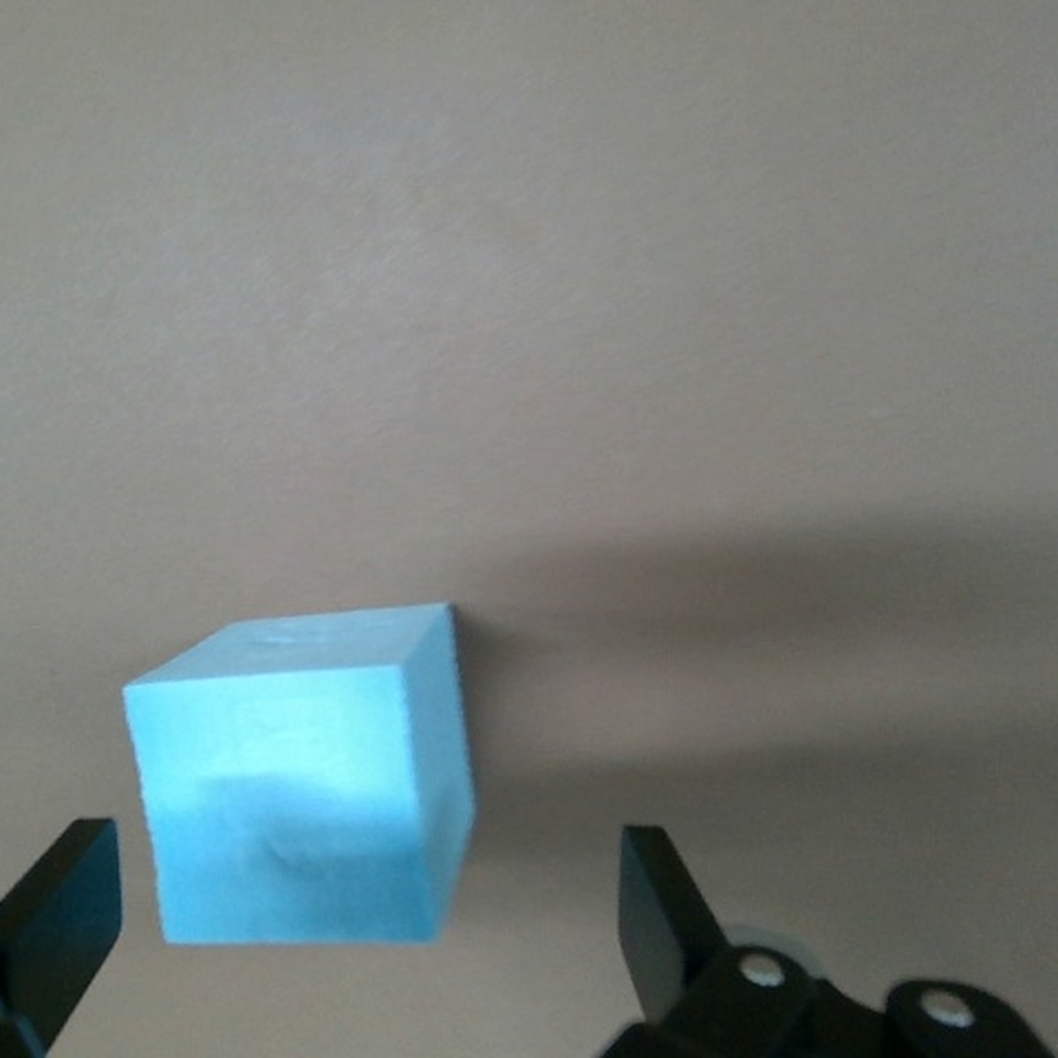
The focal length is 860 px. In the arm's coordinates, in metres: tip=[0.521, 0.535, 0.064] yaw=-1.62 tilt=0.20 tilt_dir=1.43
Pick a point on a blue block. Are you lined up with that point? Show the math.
Blue block: pixel (303, 739)
Spot straight below the gripper: (377, 842)
Gap right in the image: about -0.014 m
Gap up in the image: about 0.021 m
Image right, in the arm's axes = (cos(yaw), sin(yaw)) = (cos(-1.62), sin(-1.62)) = (-0.049, -0.999)
Image up, in the arm's axes = (-sin(yaw), cos(yaw)) = (0.999, -0.049)
Move = gap right * image right + gap up * image up = -0.014 * (-0.049, -0.999) + 0.021 * (0.999, -0.049) = (0.022, 0.013) m
Goal = tip + move = (0.521, 0.535) + (0.022, 0.013) = (0.543, 0.548) m
Length of the move = sqrt(0.022^2 + 0.013^2) = 0.026 m
Lined up (within 0.02 m)? 0.026 >= 0.02, so no
